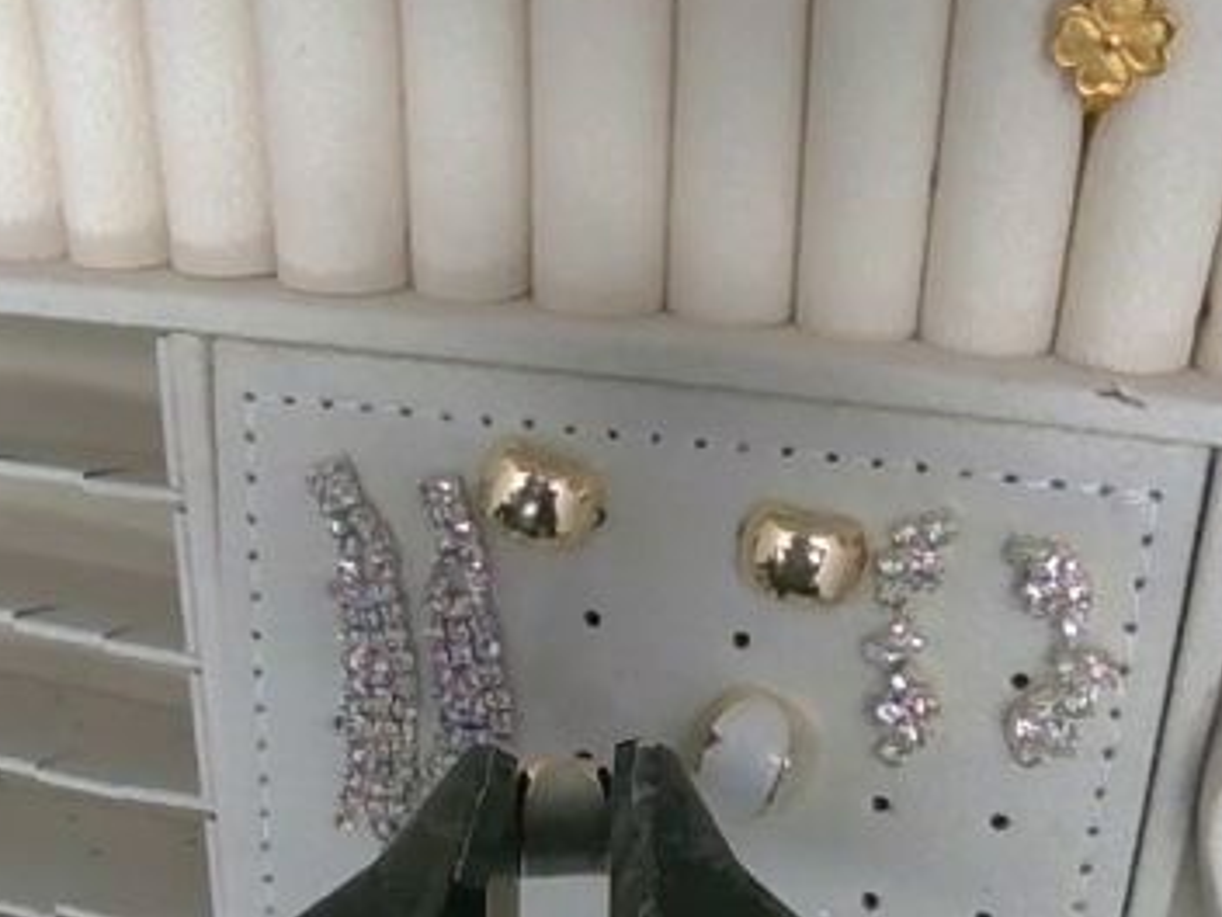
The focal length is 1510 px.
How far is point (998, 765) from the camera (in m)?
0.155
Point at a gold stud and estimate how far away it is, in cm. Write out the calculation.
Location: (543, 491)
Edges: (484, 477), (600, 523)
Span in the image = √((600 − 484)² + (523 − 477)²) = 125 px
True span ≈ 1.3 cm
Distance from the camera = focal length × true span ÷ span in the image = 1510 × 1.3 ÷ 125 = 15.7 cm
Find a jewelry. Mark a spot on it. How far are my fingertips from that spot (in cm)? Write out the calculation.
Where the fingertips would meet: pixel (561, 781), depth ≈ 14.9 cm
Jewelry: pixel (1084, 675), depth ≈ 14.6 cm
Ahead = object depth − fingertip depth = 14.6 − 14.9 = -0.3 cm
Right of the fingertips ≈ 5.1 cm
Down from the fingertips ≈ -1.1 cm
Straight-line distance = √(ahead² + right² + down²) = √((-0.3)² + 5.1² + (-1.1)²) = 5.2 cm
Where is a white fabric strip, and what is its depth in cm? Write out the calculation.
Location: (859, 151)
Edges: (809, 40), (944, 49)
Span in the image = √((944 − 809)² + (49 − 40)²) = 135 px
True span ≈ 1.2 cm
Distance from the camera = focal length × true span ÷ span in the image = 1510 × 1.2 ÷ 135 = 13.4 cm
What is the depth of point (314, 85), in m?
0.152
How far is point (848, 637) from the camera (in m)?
0.154
